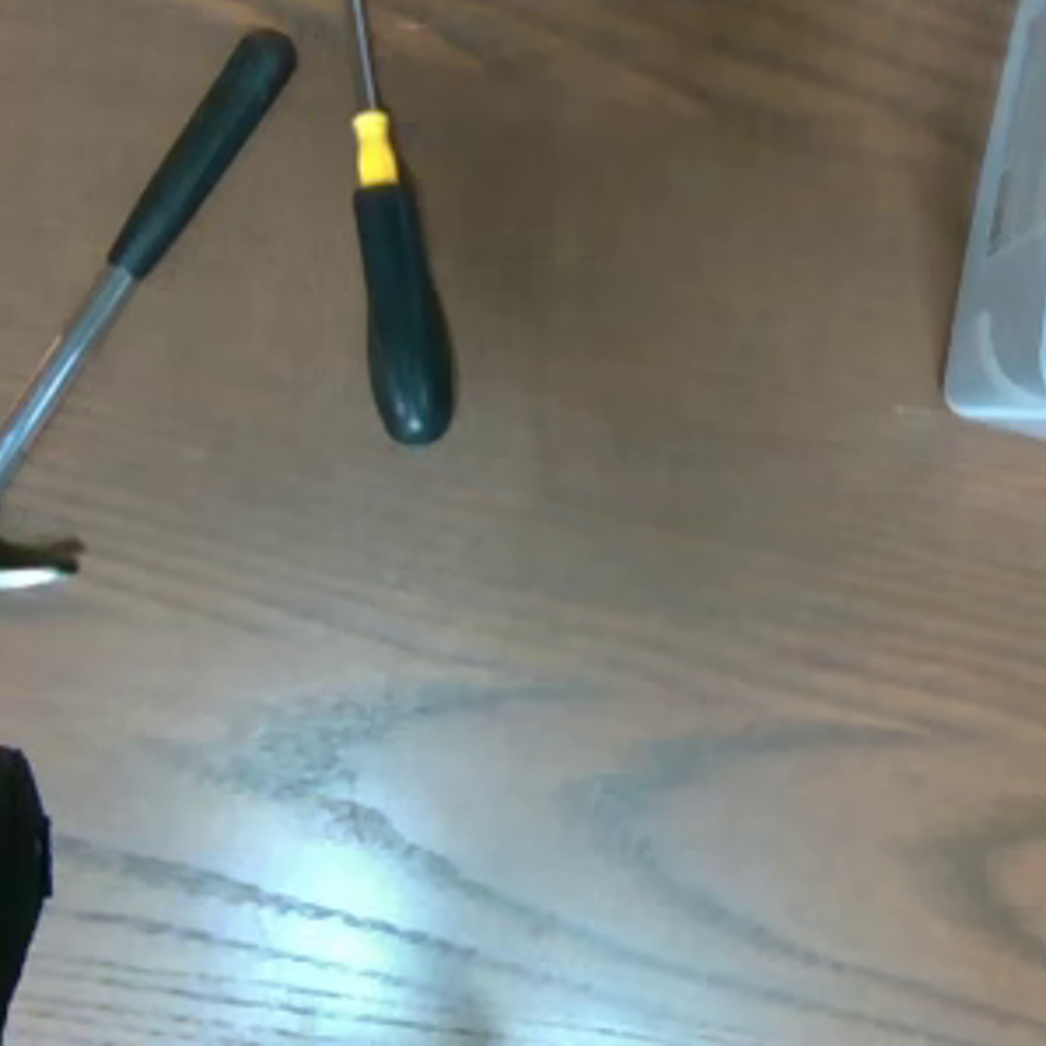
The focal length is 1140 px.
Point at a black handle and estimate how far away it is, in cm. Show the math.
Location: (250, 85)
Edge pixels: (126, 268), (281, 35)
Span in the image = √((281 - 126)² + (268 - 35)²) = 280 px
Real span ≈ 8.4 cm
Depth = focal length · real span / span in the image = 1140 · 8.4 / 280 = 34.2 cm
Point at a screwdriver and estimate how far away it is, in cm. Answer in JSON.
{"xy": [411, 351], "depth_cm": 33.1}
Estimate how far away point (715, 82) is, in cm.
36.0
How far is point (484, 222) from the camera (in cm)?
34.9
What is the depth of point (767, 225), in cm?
35.8
